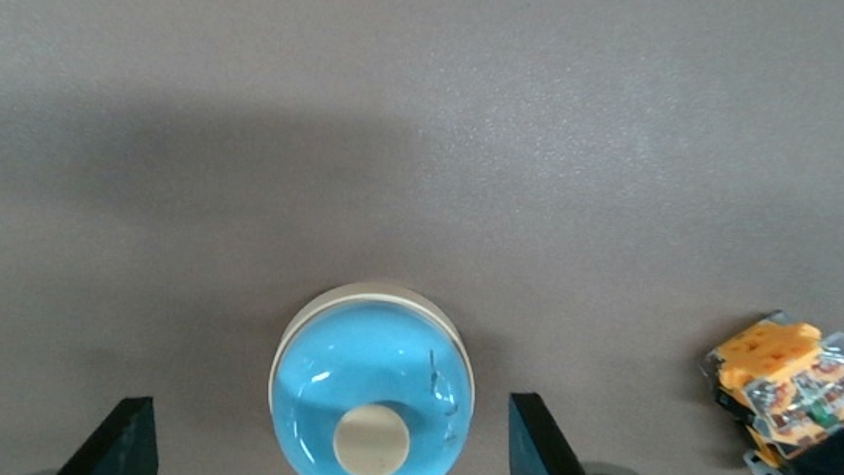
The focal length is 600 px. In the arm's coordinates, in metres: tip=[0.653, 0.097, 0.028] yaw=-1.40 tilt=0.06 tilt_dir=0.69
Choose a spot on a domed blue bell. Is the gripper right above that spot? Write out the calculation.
Domed blue bell: pixel (368, 396)
Where the gripper would land: (331, 405)
Error right in the image ≈ 0.010 m
Error up in the image ≈ 0.004 m
Image right, in the arm's axes = (cos(yaw), sin(yaw)) = (cos(-1.40), sin(-1.40)) = (0.170, -0.985)
Image up, in the arm's axes = (-sin(yaw), cos(yaw)) = (0.985, 0.170)
Move = error right · image right + error up · image up = 0.010 · (0.170, -0.985) + 0.004 · (0.985, 0.170) = (0.006, -0.009) m
Goal = tip + move = (0.653, 0.097) + (0.006, -0.009) = (0.659, 0.088) m
Distance to move = √(0.006² + (-0.009)²) = 0.011 m
Lined up (within 0.02 m)? 0.011 < 0.02, so yes
